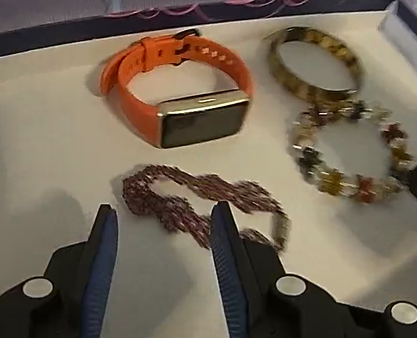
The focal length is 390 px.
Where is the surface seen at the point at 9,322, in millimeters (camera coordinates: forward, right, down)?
(66, -38, 33)

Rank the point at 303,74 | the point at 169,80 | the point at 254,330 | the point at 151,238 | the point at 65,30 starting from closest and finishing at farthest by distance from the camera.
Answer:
the point at 254,330, the point at 151,238, the point at 65,30, the point at 169,80, the point at 303,74

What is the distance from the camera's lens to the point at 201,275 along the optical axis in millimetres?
146

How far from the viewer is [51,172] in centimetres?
15.6

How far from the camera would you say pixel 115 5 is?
0.797 feet

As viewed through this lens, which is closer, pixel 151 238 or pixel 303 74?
pixel 151 238

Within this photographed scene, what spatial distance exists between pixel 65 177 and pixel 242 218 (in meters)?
0.077

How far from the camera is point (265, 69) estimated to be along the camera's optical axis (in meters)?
0.213

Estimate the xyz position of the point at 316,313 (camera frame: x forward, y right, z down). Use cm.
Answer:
(7.5, 2.3, 3.1)

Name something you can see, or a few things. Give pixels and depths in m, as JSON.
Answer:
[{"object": "white tray", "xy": [9, 152], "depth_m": 0.156}]

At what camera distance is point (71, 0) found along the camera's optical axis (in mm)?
225

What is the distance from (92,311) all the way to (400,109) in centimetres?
21.4

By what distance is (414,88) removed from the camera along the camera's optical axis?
0.772 ft

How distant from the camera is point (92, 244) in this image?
0.097 m

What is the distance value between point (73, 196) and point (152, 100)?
6.5cm

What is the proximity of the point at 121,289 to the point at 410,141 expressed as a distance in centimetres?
17.8

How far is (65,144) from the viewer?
16.4 centimetres

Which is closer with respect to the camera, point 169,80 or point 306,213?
point 306,213
